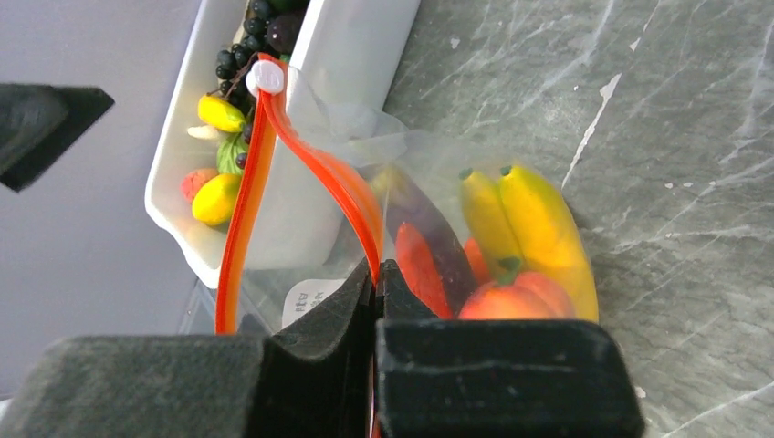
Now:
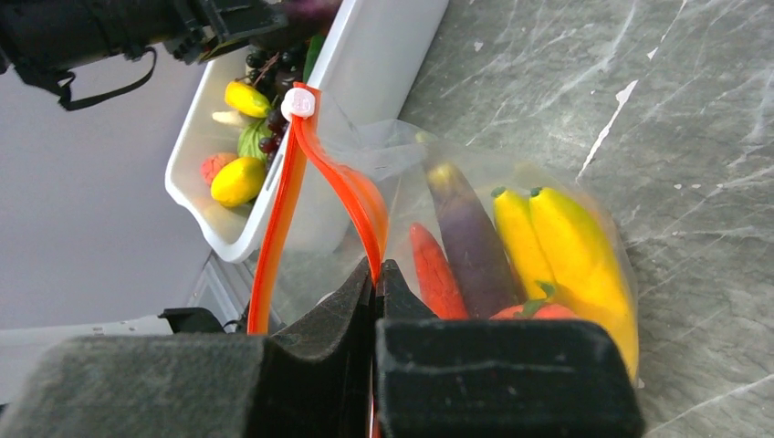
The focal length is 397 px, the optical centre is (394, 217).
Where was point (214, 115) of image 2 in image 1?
[190, 130]
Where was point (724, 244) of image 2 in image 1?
[719, 245]
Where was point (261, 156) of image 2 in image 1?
[241, 171]
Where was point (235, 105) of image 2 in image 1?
[210, 121]
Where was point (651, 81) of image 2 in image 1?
[635, 74]
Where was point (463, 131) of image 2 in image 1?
[445, 134]
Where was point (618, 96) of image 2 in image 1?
[602, 91]
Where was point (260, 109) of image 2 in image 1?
[235, 123]
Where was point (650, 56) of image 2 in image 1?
[633, 47]
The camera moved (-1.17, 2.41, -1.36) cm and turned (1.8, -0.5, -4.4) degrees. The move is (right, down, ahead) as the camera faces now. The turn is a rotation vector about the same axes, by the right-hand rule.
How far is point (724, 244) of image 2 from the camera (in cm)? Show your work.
In image 1: (719, 245)
Lens distortion: small
Without the rotation = (719, 245) rotated by (-1.8, 0.5, 4.4) degrees = (722, 283)
Disparity in y = 283 - 244 = 39 px
Pixels from centre = 283 - 217 = 66 px
Depth = (focal length * move down - pixels from centre * move ahead) / disparity = (397 * 2.41 - 66 * (-1.36)) / 39 = (956.77 - (-89.76)) / 39 = 1046.53 / 39 = 26.8 cm
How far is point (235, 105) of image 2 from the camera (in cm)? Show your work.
In image 1: (210, 121)
Lens distortion: small
Without the rotation = (210, 121) rotated by (-1.8, 0.5, 4.4) degrees = (223, 121)
Disparity in y = 121 - 105 = 16 px
Pixels from centre = 121 - 217 = -96 px
Depth = (focal length * move down - pixels from centre * move ahead) / disparity = (397 * 2.41 - (-96) * (-1.36)) / 16 = (956.77 - 130.56) / 16 = 826.21 / 16 = 51.6 cm
